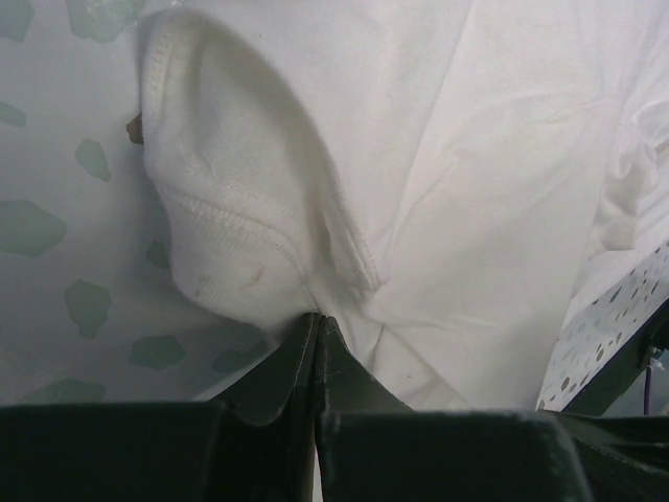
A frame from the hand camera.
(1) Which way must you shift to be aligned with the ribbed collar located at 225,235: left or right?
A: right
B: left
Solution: B: left
